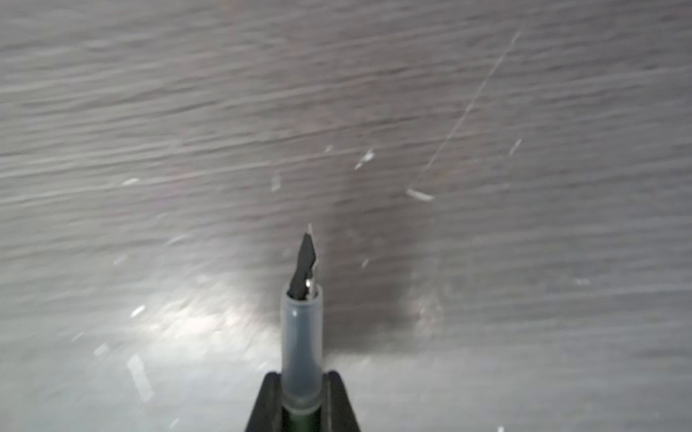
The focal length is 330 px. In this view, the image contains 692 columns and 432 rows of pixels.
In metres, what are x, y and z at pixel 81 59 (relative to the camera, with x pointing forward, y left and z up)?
(0.080, 0.072, 0.040)

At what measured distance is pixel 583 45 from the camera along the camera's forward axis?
0.09m

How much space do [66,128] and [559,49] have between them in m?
0.13

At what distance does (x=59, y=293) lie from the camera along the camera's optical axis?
0.10 metres

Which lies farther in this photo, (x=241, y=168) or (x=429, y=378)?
(x=429, y=378)

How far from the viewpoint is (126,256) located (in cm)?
9.7

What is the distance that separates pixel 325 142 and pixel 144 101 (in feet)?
0.17

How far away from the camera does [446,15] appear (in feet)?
0.27

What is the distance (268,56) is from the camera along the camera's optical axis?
8.3 centimetres

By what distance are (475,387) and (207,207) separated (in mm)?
99

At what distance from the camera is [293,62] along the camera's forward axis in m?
0.08

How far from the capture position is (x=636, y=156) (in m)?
0.10

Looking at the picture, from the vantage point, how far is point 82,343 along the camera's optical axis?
0.345ft

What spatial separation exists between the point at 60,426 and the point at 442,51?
176mm

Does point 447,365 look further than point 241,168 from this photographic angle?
Yes

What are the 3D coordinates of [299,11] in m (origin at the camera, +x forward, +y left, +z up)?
(0.080, 0.012, 0.048)
